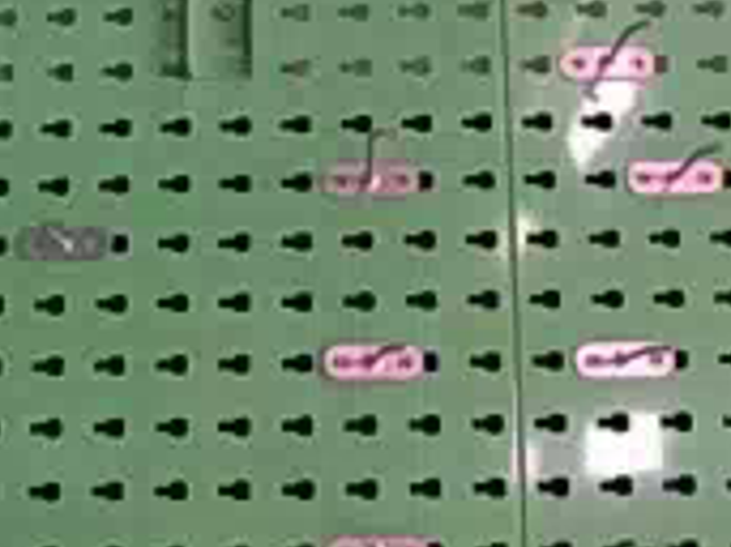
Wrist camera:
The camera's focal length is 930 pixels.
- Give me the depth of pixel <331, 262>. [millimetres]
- Roughly 748 millimetres.
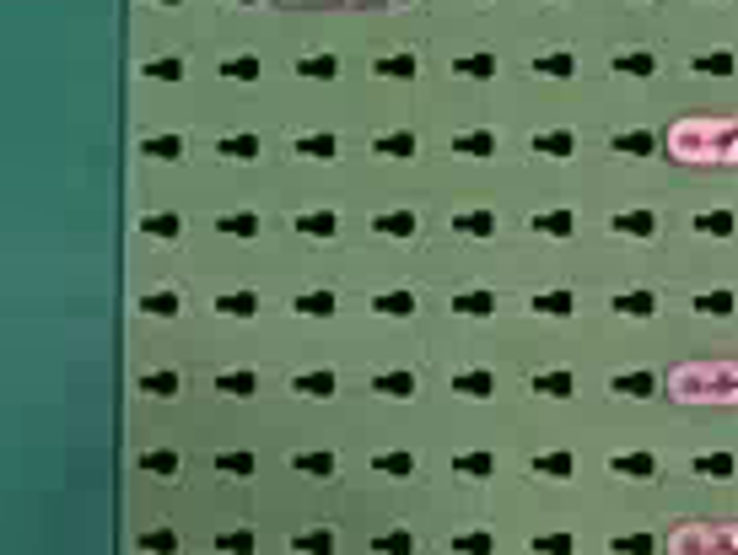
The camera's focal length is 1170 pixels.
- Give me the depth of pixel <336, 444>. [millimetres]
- Roughly 734 millimetres.
